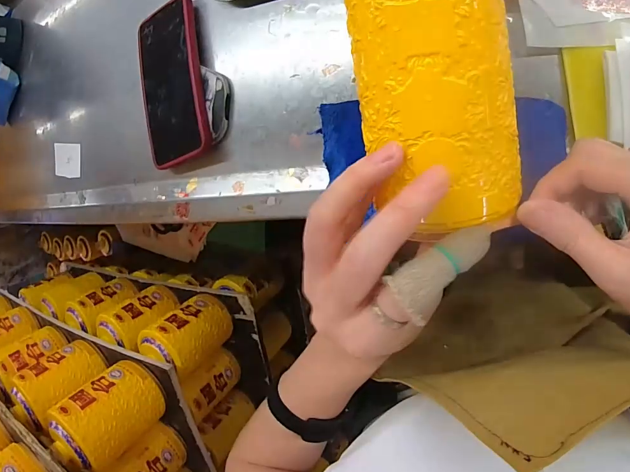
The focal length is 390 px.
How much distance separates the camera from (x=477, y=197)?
17.8 centimetres

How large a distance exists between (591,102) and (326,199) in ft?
0.726

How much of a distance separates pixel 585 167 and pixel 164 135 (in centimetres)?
35.9

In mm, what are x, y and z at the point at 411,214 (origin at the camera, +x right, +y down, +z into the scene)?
(41, -9, 166)

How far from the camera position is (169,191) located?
39.7 cm

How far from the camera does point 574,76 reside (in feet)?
0.761

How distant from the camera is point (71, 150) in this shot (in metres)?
0.467

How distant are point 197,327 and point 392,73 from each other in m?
0.496

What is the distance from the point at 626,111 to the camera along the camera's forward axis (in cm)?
20.7

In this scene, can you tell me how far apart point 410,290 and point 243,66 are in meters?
0.271

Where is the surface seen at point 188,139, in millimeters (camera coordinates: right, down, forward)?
(-122, -85, 349)

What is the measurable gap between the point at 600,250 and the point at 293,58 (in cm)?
28.2

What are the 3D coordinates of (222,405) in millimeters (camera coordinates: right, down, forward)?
(-175, 300, 638)

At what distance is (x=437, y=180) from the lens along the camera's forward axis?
16.2 cm

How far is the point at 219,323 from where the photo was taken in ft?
1.983

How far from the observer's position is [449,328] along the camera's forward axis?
337 mm

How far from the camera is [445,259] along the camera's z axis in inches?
6.88
